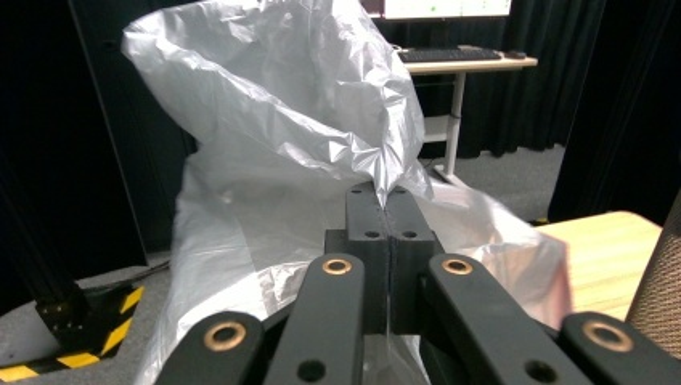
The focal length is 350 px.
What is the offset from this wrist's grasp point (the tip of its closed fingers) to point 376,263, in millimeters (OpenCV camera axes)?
(-1, 9, -32)

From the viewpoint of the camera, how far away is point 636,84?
1172 millimetres

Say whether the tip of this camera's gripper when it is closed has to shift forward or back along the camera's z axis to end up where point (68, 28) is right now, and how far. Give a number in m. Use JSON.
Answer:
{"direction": "forward", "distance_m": 0.813}

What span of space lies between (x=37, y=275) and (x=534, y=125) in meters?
2.736

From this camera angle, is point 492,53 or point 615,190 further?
point 492,53

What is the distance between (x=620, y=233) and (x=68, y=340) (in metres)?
1.492

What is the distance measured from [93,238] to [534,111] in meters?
2.555

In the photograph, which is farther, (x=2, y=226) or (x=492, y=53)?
(x=492, y=53)

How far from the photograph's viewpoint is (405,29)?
73.56 inches

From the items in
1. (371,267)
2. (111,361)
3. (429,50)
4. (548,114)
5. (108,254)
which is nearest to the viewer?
(371,267)

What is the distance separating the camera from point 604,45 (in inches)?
47.69

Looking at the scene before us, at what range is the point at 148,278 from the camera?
4.427 feet

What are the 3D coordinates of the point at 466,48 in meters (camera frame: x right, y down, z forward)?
(0.614, -0.706, 1.696)

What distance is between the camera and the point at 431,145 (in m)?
2.232

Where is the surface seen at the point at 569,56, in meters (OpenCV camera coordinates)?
(1.452, -0.867, 2.198)

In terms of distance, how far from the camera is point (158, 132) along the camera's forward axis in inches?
49.68

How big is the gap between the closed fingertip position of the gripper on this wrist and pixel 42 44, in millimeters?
1216

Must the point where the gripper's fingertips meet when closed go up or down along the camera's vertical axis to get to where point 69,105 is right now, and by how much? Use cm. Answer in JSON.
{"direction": "up", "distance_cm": 26.6}

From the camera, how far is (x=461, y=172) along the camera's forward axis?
2.173 metres

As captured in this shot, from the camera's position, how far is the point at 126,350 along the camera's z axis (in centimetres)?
108.2

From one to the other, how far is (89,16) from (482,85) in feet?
6.452

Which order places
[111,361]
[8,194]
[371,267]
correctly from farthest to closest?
1. [111,361]
2. [8,194]
3. [371,267]

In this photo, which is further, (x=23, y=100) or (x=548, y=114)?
(x=548, y=114)

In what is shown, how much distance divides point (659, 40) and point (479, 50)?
683 mm

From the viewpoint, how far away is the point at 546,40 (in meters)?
2.110

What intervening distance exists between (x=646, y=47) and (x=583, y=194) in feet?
1.869

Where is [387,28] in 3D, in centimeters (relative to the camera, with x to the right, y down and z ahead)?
(25.2, -88.7, 186.5)
